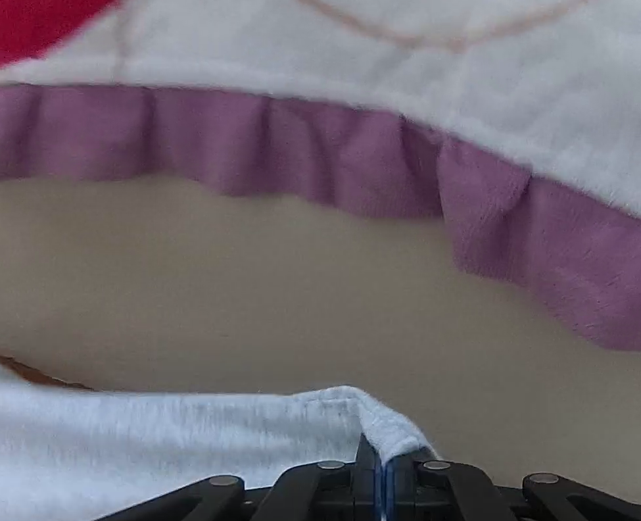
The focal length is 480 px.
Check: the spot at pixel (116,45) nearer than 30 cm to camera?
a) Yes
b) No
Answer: a
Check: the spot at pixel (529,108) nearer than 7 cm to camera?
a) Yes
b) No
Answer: b
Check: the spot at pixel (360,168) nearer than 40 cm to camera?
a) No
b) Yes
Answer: b
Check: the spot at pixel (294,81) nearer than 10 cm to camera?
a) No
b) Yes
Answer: a
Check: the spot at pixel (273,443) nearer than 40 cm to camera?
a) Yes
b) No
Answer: a
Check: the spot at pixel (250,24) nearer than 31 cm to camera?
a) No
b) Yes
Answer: b
